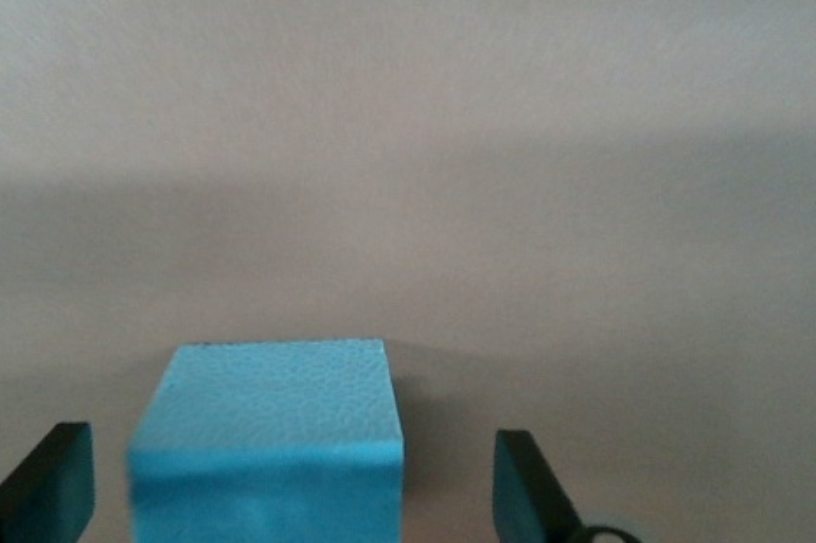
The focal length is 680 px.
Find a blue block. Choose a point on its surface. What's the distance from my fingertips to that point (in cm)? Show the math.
Where the fingertips would meet: at (295, 463), depth ≈ 16.4 cm
Blue block: at (268, 443), depth ≈ 14.0 cm
Ahead = object depth - fingertip depth = 14.0 - 16.4 = -2.4 cm
Right of the fingertips ≈ -0.4 cm
Down from the fingertips ≈ -1.3 cm
Distance = sqrt(ahead^2 + right^2 + down^2) = sqrt((-2.4)^2 + (-0.4)^2 + (-1.3)^2) = 2.8 cm
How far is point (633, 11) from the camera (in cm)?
18.0
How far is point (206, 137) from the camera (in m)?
0.185
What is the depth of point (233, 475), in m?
0.140
